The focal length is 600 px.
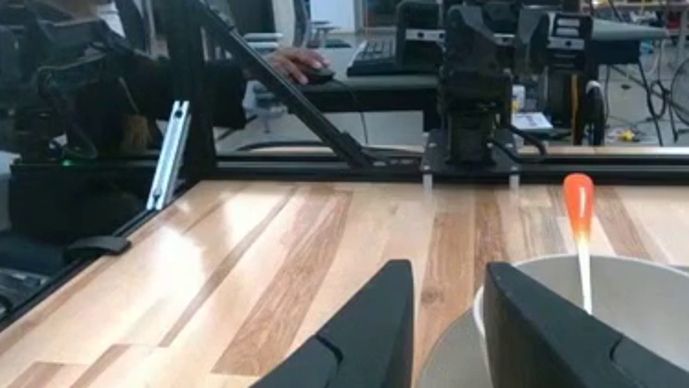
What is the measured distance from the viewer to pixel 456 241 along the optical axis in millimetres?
586

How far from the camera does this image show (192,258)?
23.11 inches

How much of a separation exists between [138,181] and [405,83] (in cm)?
50.8

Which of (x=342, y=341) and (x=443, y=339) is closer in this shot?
(x=342, y=341)

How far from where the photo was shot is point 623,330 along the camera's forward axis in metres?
0.371

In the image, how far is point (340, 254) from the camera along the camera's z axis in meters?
0.575

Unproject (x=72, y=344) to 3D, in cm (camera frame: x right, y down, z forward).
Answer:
(-19.7, 11.0, 45.7)

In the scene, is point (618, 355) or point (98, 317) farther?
point (98, 317)

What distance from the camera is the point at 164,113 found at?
0.883 meters

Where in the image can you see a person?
[76, 10]

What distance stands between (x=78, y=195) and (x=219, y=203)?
8.68 inches

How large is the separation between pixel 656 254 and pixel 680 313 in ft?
0.683

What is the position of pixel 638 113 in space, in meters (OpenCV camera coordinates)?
(1.859, -0.511, 3.651)

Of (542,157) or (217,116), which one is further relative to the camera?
(217,116)

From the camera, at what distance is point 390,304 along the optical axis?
8.7 centimetres

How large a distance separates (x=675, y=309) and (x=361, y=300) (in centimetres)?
32.8

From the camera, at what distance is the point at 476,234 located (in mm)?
597

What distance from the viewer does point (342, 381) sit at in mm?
65
